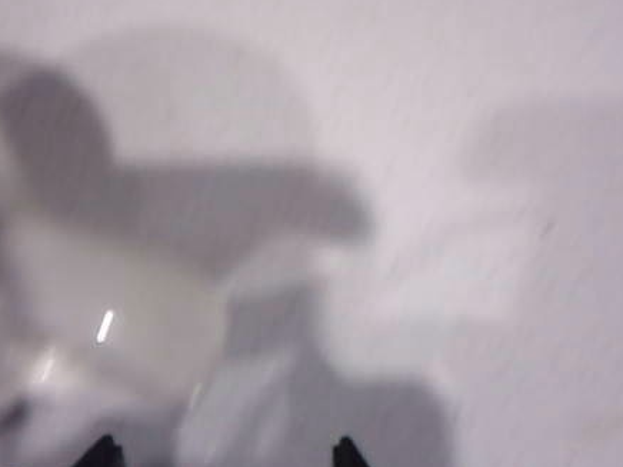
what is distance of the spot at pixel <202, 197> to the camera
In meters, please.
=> The spot at pixel <202, 197> sits about 0.186 meters away.
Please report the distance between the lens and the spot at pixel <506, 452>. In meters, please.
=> Depth: 0.167 meters.
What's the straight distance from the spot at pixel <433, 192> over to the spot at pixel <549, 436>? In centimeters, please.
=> About 7.3 centimeters, straight-line.
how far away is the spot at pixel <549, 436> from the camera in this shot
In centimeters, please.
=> That's 17.0 centimeters.
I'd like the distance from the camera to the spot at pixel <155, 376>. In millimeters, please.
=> Somewhere near 163 millimeters.
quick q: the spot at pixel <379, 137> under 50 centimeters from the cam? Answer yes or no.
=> Yes.
